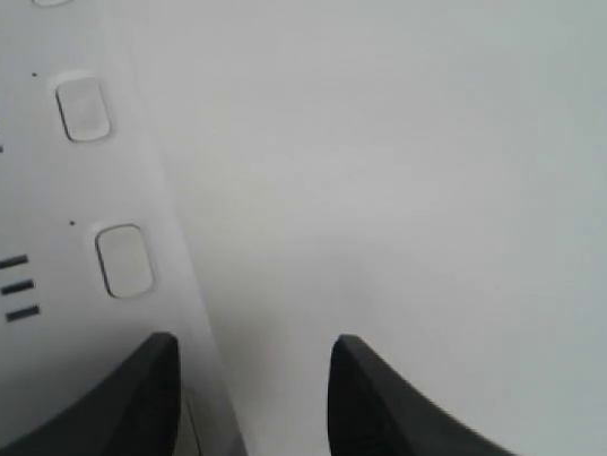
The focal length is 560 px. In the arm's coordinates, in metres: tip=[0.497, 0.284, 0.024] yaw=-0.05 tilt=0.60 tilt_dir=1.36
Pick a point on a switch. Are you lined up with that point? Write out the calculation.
Switch: pixel (187, 435)
Where the gripper would land if it went straight down: (235, 398)
Error right in the picture ≈ -0.015 m
Error up in the picture ≈ -0.008 m
Picture right, in the arm's axes = (cos(yaw), sin(yaw)) = (cos(-0.05), sin(-0.05)) = (0.999, -0.050)
Picture up, in the arm's axes = (-sin(yaw), cos(yaw)) = (0.050, 0.999)
Move = error right × picture right + error up × picture up = -0.015 × (0.999, -0.050) + (-0.008) × (0.050, 0.999) = (-0.015, -0.007) m
Goal = tip + move = (0.497, 0.284) + (-0.015, -0.007) = (0.482, 0.277) m
Distance to move = √((-0.015)² + (-0.007)²) = 0.017 m
Lined up (within 0.02 m)? 0.017 < 0.02, so yes
